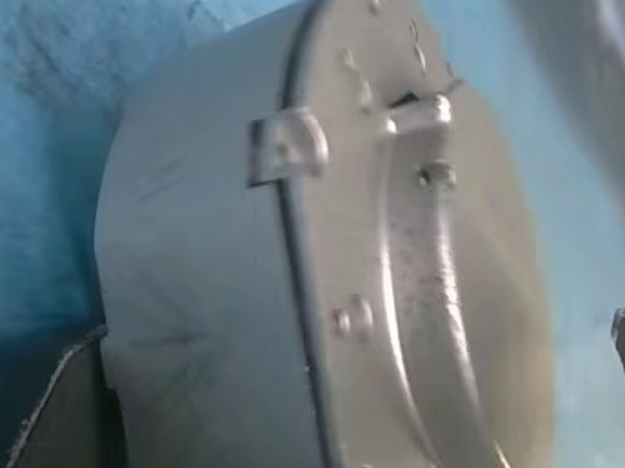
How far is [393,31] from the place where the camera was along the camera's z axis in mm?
100

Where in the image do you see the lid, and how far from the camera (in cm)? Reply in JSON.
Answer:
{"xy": [422, 312], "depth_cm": 8.3}

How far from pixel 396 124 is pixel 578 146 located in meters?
0.245

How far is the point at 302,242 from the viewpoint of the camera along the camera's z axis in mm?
70

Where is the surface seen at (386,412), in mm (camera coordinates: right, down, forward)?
(8, 20, 78)

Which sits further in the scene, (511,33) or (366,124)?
(511,33)

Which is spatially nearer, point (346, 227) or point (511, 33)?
point (346, 227)

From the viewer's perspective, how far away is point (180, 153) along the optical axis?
0.081 m

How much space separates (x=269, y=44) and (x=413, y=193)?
24 mm

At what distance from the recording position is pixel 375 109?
90 mm

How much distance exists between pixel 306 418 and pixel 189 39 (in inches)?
3.07

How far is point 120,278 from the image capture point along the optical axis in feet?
0.268

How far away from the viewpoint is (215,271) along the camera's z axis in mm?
75

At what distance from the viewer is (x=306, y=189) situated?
0.237 ft

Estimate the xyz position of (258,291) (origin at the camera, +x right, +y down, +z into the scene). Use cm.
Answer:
(-0.5, 0.6, 7.2)

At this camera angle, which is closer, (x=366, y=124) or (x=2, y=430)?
(x=2, y=430)

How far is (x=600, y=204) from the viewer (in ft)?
1.052
